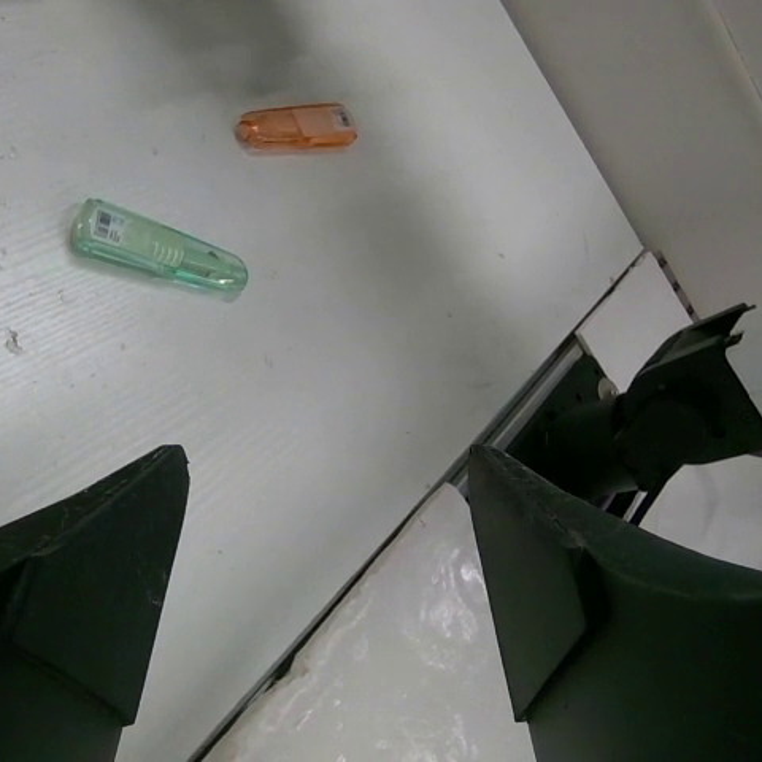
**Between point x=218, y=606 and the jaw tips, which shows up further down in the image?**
Point x=218, y=606

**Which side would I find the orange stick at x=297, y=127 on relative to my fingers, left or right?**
Left

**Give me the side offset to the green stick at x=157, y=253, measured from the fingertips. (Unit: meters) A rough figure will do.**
Left by 0.08 meters

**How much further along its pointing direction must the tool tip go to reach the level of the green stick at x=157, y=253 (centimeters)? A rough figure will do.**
15 centimeters

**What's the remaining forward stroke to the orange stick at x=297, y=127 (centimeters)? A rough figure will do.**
27 centimeters

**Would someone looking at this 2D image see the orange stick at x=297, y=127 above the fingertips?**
Yes

